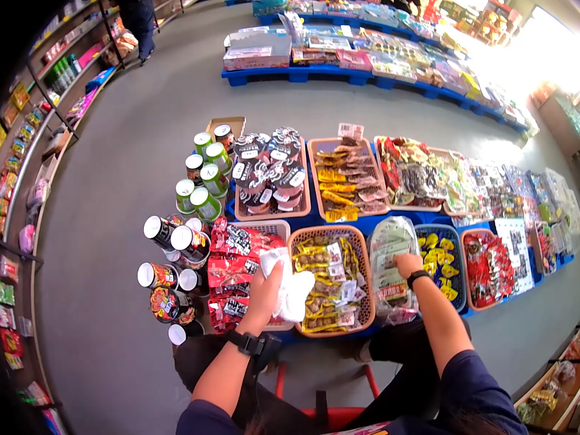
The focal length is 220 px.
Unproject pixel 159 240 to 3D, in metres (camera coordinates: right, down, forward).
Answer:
(-0.399, 0.060, 0.589)

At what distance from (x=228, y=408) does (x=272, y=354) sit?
14.0 cm

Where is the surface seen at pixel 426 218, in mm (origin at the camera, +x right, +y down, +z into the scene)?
(558, -3, 800)

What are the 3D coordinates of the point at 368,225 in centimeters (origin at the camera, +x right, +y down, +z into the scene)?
(28.1, 2.6, 77.2)

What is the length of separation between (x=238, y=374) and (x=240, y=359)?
0.098ft

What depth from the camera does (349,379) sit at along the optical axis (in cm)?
70.0

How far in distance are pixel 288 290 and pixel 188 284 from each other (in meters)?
0.399

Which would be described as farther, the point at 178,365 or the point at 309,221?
the point at 309,221

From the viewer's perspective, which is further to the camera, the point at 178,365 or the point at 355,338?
the point at 355,338

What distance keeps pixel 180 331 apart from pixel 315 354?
1.677 ft

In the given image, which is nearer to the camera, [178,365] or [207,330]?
[178,365]

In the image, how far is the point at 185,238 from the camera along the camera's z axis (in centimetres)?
55.3

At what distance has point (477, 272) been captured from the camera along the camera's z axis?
0.575m

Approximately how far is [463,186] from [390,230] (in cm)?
49.5

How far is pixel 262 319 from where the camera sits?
1.138 feet

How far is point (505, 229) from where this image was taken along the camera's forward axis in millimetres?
787

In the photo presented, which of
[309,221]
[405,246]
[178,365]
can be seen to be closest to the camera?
[178,365]

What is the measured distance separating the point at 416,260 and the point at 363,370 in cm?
52.4

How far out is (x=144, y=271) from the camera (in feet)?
1.720

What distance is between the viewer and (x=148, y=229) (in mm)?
556

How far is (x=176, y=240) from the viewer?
0.552 m

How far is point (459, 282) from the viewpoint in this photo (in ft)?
2.077

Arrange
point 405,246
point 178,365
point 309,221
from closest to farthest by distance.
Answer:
point 178,365 < point 405,246 < point 309,221
